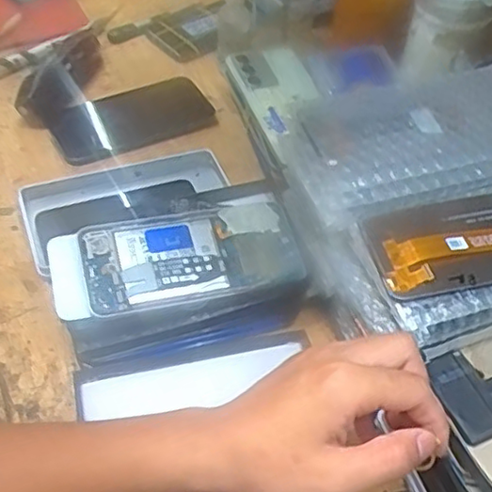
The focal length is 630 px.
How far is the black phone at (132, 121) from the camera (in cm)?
64.5
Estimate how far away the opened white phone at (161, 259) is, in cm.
47.1
